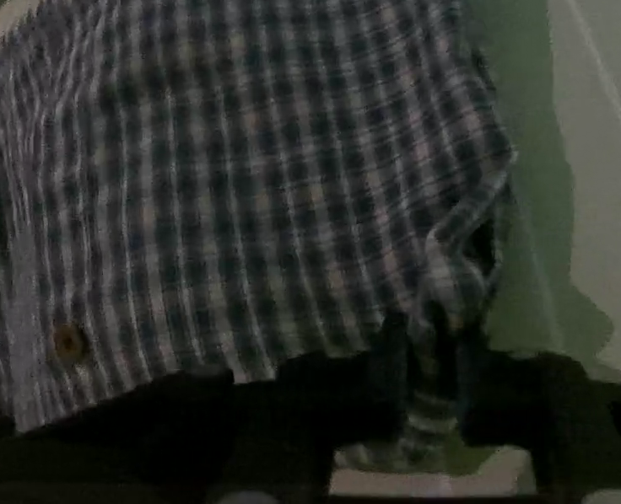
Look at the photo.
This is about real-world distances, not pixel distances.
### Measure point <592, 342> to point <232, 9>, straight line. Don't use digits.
One hundred seventy-four millimetres

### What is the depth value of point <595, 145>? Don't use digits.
One hundred eighty millimetres

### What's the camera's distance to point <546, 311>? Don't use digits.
One hundred seventy millimetres

